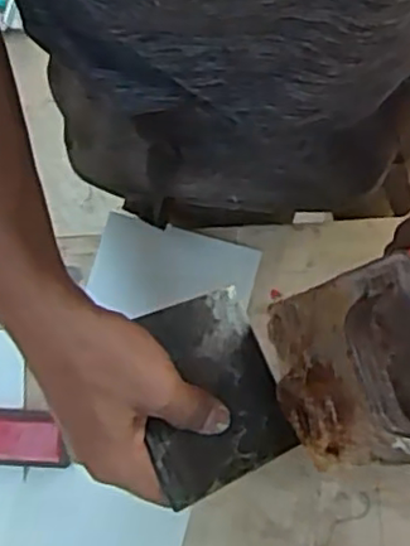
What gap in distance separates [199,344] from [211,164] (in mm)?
117

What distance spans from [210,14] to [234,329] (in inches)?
8.92

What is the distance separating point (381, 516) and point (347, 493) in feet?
0.099

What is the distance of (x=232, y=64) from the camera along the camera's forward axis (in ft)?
1.191

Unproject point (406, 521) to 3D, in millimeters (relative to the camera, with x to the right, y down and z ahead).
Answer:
(155, 188, 600)

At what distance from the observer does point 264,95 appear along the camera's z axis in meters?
0.376

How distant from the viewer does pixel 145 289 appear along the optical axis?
61.4cm

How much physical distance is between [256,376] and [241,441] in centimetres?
4.4

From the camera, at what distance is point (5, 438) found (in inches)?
23.81

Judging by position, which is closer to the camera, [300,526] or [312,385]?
[312,385]

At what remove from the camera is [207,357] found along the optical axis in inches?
18.57

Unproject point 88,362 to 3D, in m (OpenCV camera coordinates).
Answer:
(-0.057, 0.043, 0.391)

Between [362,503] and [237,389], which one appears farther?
[362,503]

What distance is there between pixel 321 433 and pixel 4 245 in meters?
0.206

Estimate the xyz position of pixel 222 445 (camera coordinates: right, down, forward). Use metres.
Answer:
(0.011, 0.098, 0.453)

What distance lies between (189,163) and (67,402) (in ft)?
0.573

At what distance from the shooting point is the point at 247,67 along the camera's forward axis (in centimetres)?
36.2

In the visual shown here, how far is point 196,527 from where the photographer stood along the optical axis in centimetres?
61.1

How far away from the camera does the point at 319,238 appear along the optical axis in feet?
2.059

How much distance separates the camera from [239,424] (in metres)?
0.467
